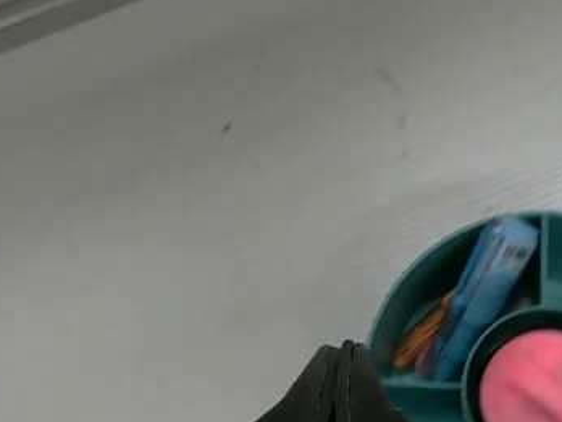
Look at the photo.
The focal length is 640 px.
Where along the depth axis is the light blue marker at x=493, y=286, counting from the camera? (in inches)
Its depth is about 10.1 in.

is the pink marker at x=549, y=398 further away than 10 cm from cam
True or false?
True

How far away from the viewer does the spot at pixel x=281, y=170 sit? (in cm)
The camera is 40.2 cm from the spot at pixel x=281, y=170.

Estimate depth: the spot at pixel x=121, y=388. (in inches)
Depth: 15.5 in.

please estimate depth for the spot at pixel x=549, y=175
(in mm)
Approximately 351 mm.

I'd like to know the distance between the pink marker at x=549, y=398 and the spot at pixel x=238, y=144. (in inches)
Around 10.9 in, point to point.

